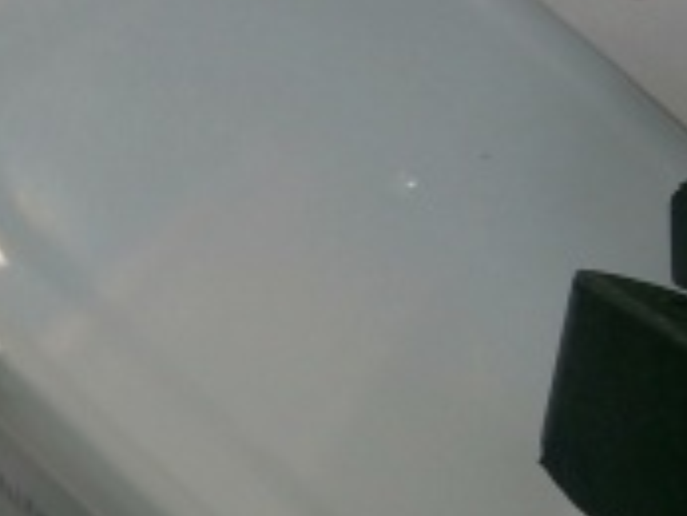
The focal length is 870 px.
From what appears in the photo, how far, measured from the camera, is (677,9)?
379 millimetres

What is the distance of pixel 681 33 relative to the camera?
367mm

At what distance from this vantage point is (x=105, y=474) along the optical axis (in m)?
0.09

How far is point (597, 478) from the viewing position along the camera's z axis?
9.7cm
